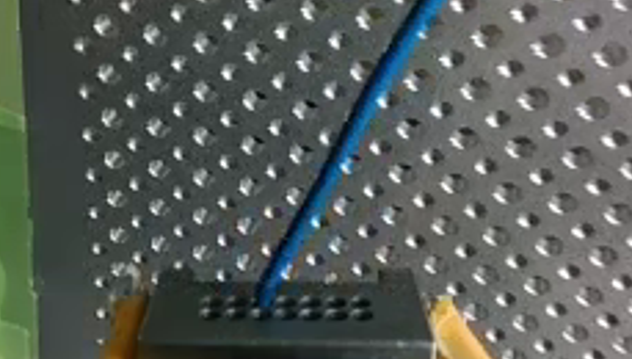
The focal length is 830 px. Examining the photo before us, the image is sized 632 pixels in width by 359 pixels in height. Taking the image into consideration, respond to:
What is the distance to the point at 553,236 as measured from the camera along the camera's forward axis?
1.072 ft

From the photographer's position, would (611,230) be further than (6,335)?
No

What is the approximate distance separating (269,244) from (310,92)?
0.076 meters

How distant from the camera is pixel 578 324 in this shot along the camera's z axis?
1.138ft

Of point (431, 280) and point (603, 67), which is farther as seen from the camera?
point (431, 280)

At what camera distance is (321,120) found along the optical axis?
1.048ft

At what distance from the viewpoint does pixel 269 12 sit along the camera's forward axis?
30.1cm

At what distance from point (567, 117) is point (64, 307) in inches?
9.87

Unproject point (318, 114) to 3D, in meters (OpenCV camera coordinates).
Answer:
(0.001, -0.025, 0.319)

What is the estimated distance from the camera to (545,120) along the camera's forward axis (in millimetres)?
302

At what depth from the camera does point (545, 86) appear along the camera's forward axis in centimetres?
29.6

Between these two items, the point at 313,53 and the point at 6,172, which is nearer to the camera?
the point at 313,53

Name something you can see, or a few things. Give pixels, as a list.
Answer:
- dark grey connector (285, 318)
- blue cable (390, 73)

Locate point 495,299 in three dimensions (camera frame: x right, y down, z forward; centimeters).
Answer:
(7.4, 5.0, 34.8)

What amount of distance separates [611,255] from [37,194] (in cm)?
24.4

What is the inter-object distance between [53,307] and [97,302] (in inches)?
1.03

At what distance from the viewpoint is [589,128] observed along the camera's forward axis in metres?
0.300

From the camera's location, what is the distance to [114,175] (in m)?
0.354
